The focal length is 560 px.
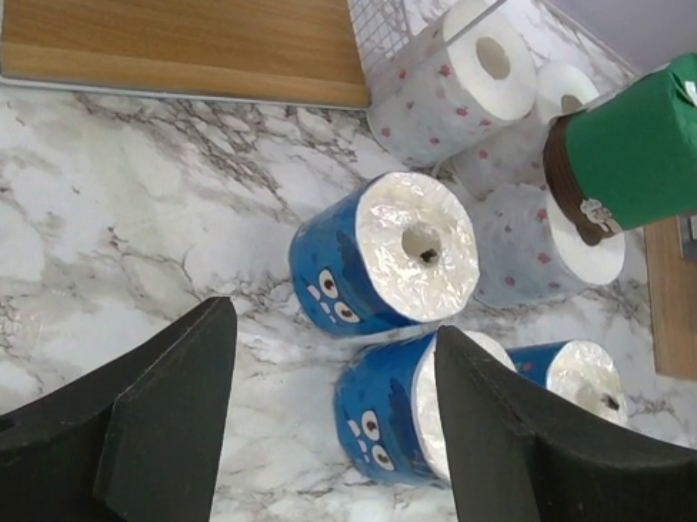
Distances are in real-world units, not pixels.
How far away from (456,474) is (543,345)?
382mm

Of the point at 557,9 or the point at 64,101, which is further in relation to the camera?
the point at 557,9

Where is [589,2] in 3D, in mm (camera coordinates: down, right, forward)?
(-357, 331, 764)

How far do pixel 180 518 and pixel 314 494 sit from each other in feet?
1.108

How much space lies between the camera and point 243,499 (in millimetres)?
387

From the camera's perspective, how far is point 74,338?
1.154ft

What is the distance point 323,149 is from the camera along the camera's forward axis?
0.492 meters

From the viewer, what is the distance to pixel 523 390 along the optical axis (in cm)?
9.6

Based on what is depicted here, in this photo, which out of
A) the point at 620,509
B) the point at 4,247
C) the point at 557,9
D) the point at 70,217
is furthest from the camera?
the point at 557,9

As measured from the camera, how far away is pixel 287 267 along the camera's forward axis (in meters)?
0.447

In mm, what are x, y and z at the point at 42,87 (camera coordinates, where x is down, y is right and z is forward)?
(-115, -204, 372)

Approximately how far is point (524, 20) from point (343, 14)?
0.314 meters

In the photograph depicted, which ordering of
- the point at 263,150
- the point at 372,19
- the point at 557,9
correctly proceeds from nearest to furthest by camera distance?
the point at 263,150 < the point at 372,19 < the point at 557,9

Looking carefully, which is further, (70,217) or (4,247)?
(70,217)

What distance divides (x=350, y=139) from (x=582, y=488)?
47.9 cm

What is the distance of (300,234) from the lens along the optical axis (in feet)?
1.442

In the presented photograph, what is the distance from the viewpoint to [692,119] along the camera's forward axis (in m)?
0.387

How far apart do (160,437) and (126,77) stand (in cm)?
36.4

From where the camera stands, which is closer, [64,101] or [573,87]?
[64,101]

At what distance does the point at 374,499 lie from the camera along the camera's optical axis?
444 mm

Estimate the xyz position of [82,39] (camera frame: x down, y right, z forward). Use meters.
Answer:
(-0.152, -0.182, 0.383)

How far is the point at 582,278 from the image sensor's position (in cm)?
46.7

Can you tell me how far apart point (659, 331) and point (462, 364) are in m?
0.727
